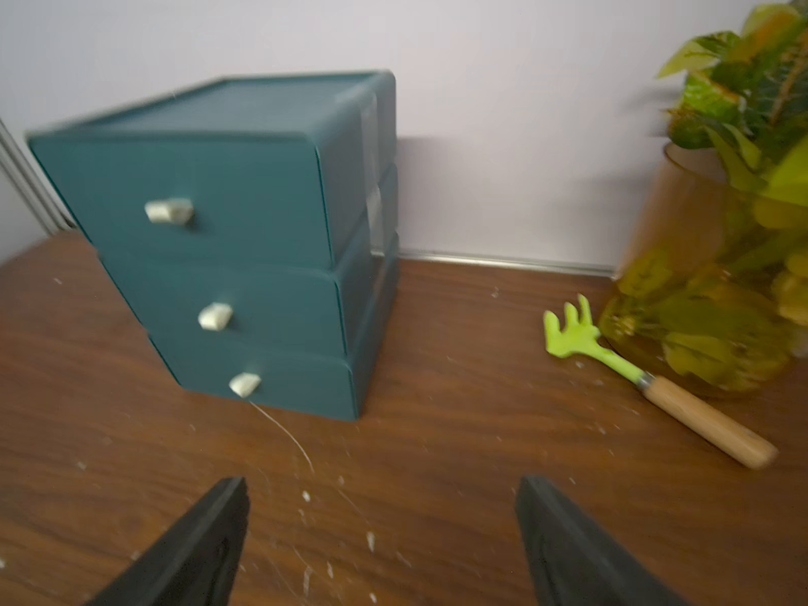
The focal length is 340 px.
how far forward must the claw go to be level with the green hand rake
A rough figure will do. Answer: Estimated 0.22 m.
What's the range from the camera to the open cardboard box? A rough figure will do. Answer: The camera can't see the open cardboard box from here.
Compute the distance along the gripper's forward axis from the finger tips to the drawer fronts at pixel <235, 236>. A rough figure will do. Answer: 0.15 m or so.
